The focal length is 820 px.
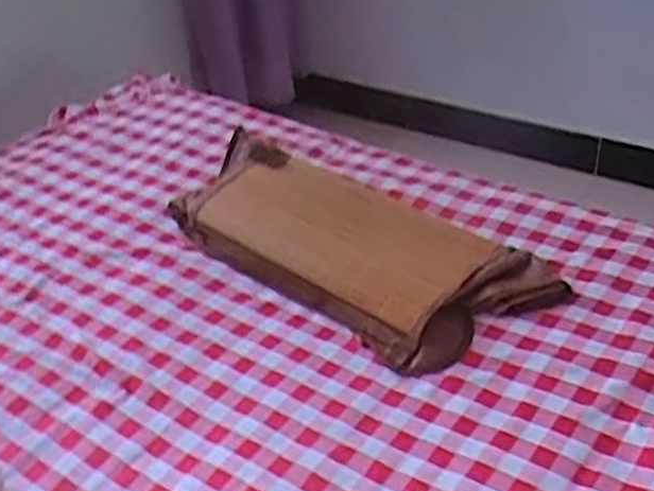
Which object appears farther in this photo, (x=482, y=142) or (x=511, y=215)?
(x=482, y=142)

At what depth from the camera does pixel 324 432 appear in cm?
96.9

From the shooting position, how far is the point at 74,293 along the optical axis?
1.195 metres

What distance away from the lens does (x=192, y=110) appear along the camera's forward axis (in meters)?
1.589

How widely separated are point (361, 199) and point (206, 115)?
0.459 meters

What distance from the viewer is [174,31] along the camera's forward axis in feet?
7.777

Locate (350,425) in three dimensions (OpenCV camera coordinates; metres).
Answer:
(0.028, 0.213, 0.969)

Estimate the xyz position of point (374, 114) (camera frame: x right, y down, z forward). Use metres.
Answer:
(0.147, -0.410, 2.542)

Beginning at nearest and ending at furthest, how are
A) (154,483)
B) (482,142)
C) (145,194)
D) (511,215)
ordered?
(154,483)
(511,215)
(145,194)
(482,142)

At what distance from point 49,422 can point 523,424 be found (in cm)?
56.7

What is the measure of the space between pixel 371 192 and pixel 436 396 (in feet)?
1.375

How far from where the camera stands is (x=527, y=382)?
3.254 feet

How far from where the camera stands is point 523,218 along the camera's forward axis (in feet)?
4.003

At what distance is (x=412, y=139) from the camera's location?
2.597m

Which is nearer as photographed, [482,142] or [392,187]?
[392,187]

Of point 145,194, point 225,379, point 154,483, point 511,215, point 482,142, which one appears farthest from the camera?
point 482,142

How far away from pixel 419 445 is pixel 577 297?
0.308 metres

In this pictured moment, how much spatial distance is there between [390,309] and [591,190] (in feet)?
4.417

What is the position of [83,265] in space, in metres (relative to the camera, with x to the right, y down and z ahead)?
(-0.367, 0.030, 1.238)

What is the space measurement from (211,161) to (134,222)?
0.181m

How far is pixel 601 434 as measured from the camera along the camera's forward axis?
91.1cm

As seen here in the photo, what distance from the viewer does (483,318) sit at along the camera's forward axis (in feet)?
3.534

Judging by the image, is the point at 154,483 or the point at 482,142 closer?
the point at 154,483
